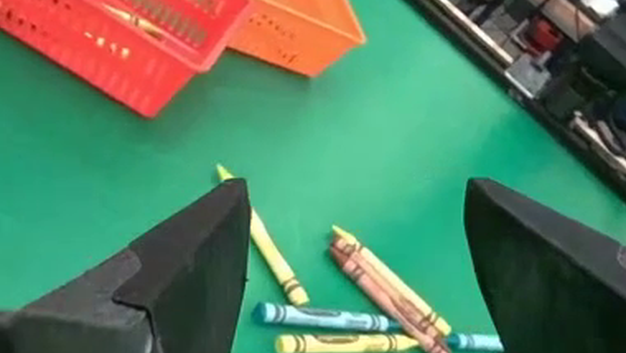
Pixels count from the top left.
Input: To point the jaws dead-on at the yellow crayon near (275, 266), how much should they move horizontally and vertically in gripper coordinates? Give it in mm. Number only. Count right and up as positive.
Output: (-27, -111)
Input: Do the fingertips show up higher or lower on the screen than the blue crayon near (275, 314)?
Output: Higher
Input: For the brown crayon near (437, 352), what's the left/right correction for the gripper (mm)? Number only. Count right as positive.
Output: 61
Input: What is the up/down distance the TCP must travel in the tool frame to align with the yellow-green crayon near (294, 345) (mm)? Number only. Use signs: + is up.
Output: -129
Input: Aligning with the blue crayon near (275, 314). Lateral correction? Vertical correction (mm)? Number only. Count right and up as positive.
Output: (-25, -119)
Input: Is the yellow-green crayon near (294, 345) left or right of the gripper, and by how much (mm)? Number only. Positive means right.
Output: -17
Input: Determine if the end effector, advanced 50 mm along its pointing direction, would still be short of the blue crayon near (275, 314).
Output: Yes
